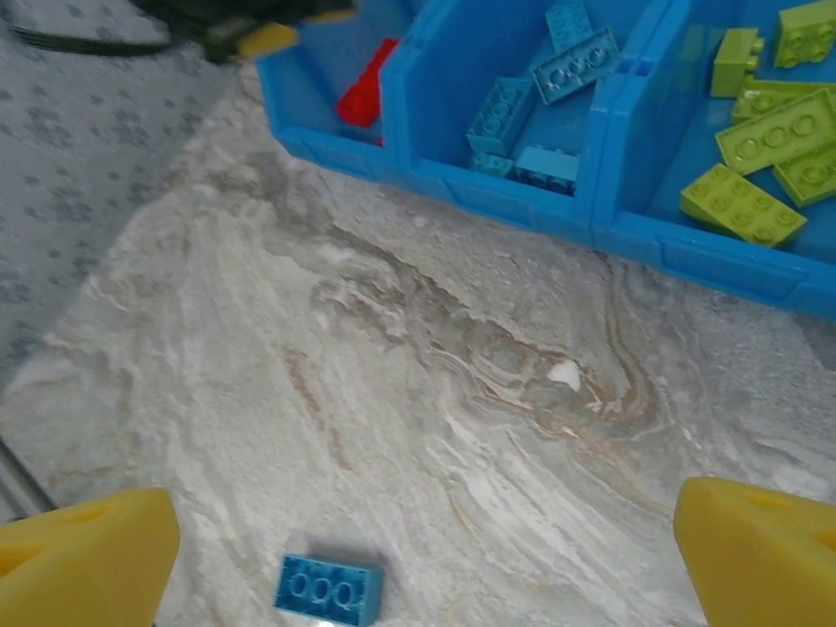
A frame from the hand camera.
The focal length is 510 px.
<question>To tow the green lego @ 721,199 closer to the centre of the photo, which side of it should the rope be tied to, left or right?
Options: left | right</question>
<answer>left</answer>
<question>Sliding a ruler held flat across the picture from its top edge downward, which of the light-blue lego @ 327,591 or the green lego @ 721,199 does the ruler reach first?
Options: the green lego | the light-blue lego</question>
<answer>the green lego</answer>
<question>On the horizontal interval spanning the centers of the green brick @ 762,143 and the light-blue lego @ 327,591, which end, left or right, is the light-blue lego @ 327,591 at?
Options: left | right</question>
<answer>left</answer>
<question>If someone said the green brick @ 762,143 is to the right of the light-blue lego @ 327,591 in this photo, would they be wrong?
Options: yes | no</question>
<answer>no</answer>
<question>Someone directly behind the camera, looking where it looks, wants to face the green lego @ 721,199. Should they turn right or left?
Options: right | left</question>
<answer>right</answer>
